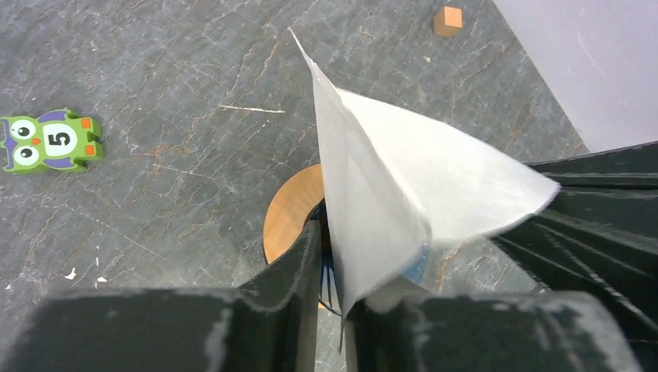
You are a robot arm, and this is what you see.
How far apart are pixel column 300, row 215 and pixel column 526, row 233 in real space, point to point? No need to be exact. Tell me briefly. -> 18 cm or so.
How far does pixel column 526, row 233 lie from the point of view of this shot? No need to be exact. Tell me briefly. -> 11 cm from the camera.
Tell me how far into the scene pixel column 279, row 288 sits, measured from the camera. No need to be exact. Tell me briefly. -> Roughly 8 cm from the viewpoint.
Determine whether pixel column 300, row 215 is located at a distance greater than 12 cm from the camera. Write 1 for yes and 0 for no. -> 1
